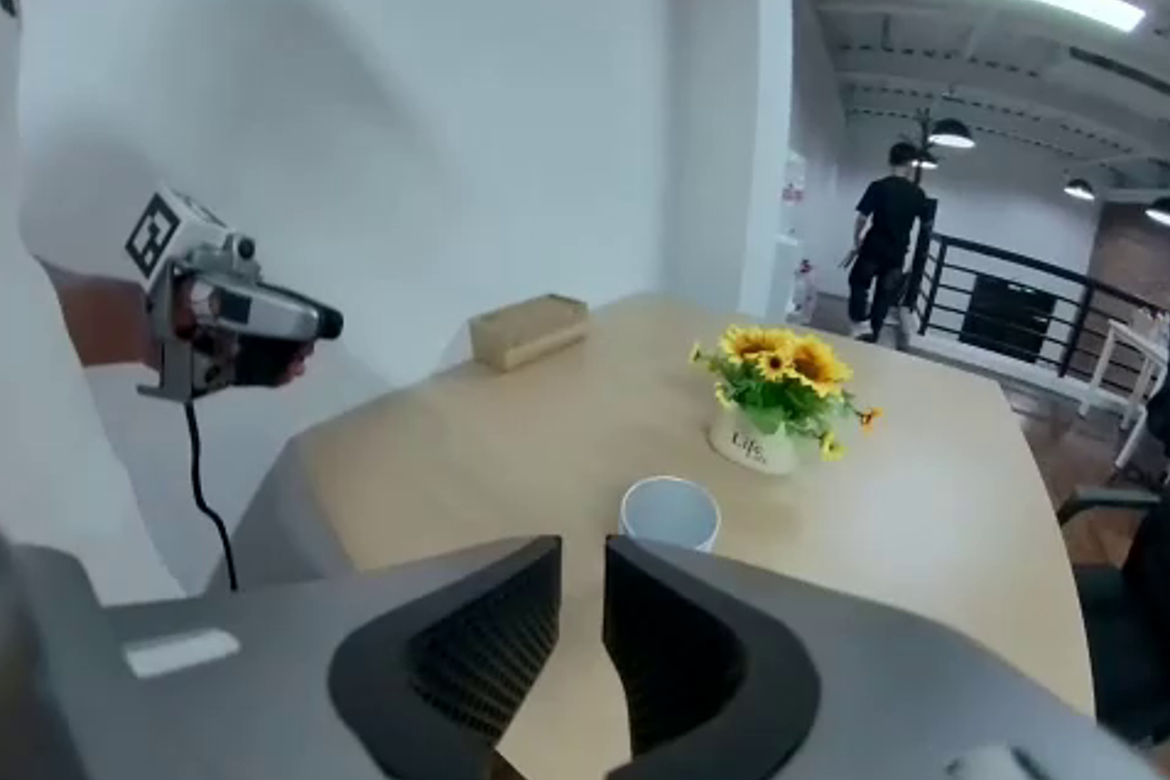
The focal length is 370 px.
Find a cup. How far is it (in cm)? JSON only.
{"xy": [670, 513], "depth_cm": 30.1}
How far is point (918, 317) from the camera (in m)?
2.577
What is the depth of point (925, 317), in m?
2.253
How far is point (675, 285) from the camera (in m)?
1.349
